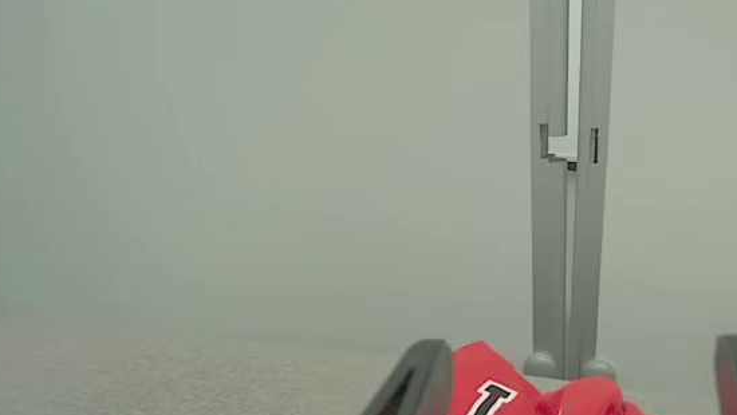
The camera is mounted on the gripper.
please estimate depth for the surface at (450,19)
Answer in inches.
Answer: Around 27.5 in.
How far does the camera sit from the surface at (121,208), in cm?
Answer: Around 97.9 cm.
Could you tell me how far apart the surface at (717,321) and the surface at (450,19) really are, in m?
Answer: Around 0.418 m.
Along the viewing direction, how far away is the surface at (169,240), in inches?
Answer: Around 37.6 in.
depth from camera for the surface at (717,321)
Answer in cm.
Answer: Around 62.7 cm.
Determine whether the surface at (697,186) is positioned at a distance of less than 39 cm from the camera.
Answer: No.
